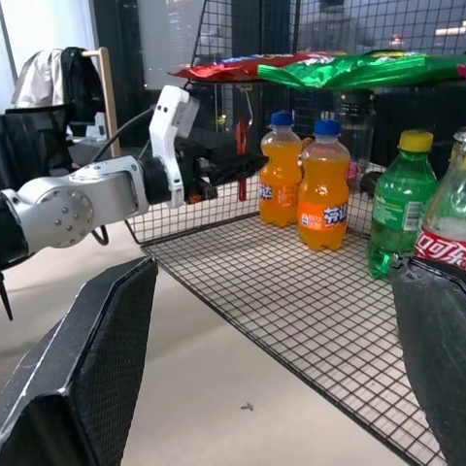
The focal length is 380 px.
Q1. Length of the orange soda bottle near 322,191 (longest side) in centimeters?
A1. 15.3

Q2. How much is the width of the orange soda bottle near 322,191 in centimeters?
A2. 5.3

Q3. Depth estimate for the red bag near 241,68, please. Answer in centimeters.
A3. 32.3

